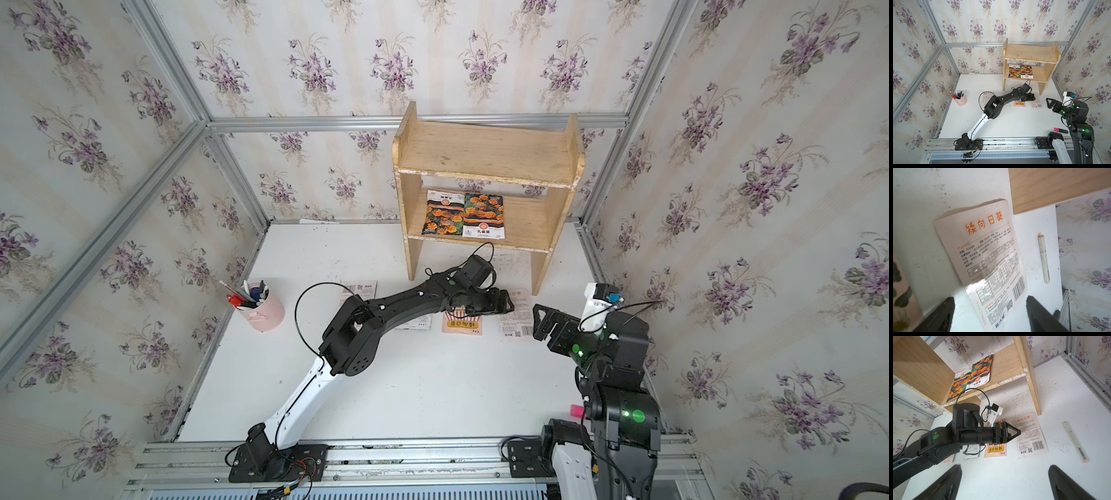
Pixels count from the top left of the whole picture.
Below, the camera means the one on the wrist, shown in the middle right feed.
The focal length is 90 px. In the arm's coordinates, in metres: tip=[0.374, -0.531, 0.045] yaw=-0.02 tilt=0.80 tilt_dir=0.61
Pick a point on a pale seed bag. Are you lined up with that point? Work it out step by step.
Pale seed bag: at (989, 253)
Spot straight below the gripper: (976, 290)
Offset right in the image ~ 0.021 m
Offset up in the image ~ 0.044 m
Image right, in the arm's axes = (cos(yaw), sin(yaw)) = (cos(-0.02), sin(-0.02)) = (1.000, -0.020)
Image up, in the arm's axes = (-sin(yaw), cos(yaw)) = (0.020, 1.000)
Move = offset right * image right + offset up * image up = 0.021 * (1.000, -0.020) + 0.044 * (0.020, 1.000) = (0.022, 0.044) m
Goal = tip + move = (0.374, -0.531) + (0.022, 0.044) = (0.396, -0.487) m
Length of the move = sqrt(0.022**2 + 0.044**2) = 0.049 m
Lined up (within 0.02 m)? 0.049 >= 0.02, so no
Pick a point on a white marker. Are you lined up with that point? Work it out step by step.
White marker: at (1044, 260)
Spot straight below the gripper: (976, 290)
Offset right in the image ~ 0.191 m
Offset up in the image ~ 0.019 m
Image right, in the arm's axes = (cos(yaw), sin(yaw)) = (cos(-0.02), sin(-0.02)) = (1.000, -0.020)
Image up, in the arm's axes = (-sin(yaw), cos(yaw)) = (0.020, 1.000)
Move = offset right * image right + offset up * image up = 0.191 * (1.000, -0.020) + 0.019 * (0.020, 1.000) = (0.191, 0.015) m
Goal = tip + move = (0.374, -0.531) + (0.191, 0.015) = (0.565, -0.516) m
Length of the move = sqrt(0.191**2 + 0.015**2) = 0.192 m
Lined up (within 0.02 m)? 0.192 >= 0.02, so no
